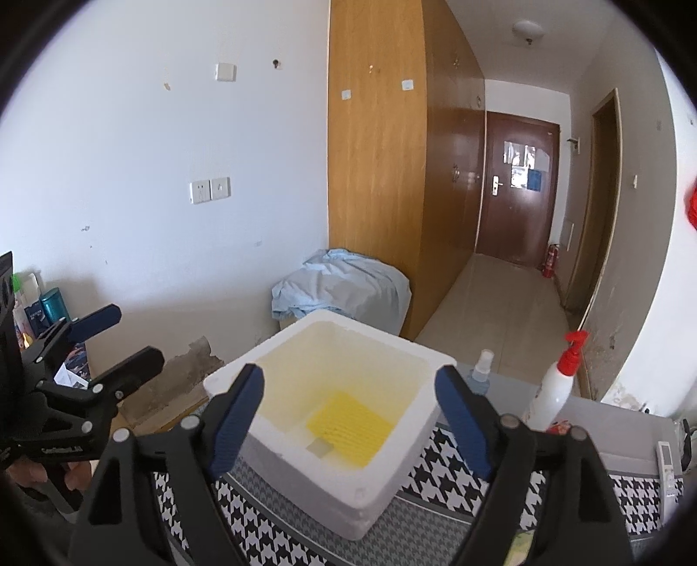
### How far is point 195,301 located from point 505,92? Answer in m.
3.95 m

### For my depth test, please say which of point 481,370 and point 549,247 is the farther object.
Point 549,247

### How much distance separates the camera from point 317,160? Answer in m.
1.32 m

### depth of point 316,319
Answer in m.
0.30 m

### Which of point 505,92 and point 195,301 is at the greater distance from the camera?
Point 505,92

